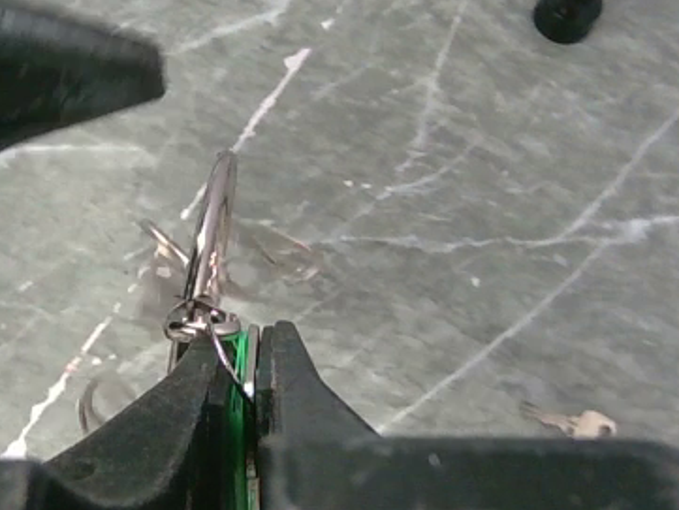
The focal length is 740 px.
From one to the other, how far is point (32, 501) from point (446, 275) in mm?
404

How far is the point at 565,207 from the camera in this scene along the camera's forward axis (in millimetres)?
456

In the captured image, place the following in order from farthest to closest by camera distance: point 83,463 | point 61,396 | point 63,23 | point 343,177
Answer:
point 343,177 > point 61,396 > point 63,23 > point 83,463

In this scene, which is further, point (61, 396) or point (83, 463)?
point (61, 396)

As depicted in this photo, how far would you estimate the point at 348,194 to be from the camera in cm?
44.0

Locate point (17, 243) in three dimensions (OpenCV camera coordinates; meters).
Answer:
(-0.180, -0.006, 0.401)

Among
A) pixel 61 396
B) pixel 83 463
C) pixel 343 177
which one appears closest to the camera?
pixel 83 463

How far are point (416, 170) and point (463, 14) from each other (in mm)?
127

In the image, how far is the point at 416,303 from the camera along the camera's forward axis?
0.420m

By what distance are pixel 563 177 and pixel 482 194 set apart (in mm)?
54

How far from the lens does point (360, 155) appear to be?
0.451 metres

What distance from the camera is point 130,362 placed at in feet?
1.266

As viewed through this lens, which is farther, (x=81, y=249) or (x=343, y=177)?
(x=343, y=177)

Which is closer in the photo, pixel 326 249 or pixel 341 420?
pixel 341 420

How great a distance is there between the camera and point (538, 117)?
47.8 centimetres

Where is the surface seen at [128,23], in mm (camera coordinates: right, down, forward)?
(-135, -149, 463)

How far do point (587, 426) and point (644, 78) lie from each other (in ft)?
0.784

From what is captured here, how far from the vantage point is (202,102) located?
1.475 ft

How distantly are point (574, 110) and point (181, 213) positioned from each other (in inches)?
10.18

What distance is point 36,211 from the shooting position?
1.343 feet

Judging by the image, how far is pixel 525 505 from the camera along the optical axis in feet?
0.108

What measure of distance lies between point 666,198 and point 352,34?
8.73 inches

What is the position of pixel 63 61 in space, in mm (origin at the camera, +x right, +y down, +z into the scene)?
(-43, -30, 112)
